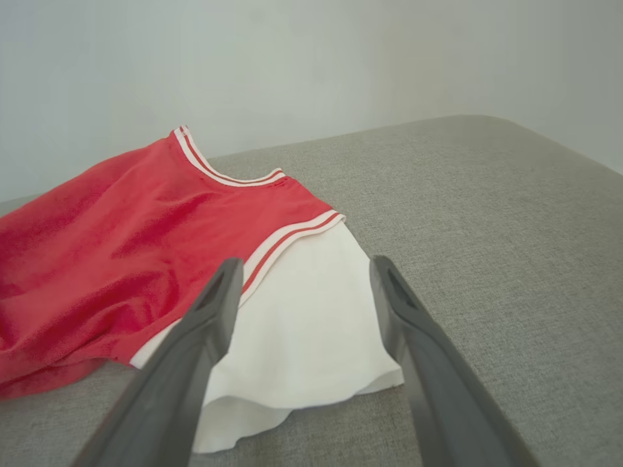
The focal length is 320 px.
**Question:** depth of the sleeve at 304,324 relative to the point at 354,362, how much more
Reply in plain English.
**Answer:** By about 2.2 centimetres.

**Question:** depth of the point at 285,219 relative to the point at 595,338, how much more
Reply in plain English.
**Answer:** By about 8.1 centimetres.

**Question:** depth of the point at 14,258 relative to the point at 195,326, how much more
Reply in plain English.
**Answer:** By about 13.0 centimetres.

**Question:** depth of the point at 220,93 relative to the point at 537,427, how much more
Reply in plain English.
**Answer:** By about 40.6 centimetres.

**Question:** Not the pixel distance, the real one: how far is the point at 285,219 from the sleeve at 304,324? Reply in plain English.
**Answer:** Somewhere around 8.4 centimetres.

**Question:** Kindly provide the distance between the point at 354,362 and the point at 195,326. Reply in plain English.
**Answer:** Roughly 9.2 centimetres in a straight line.

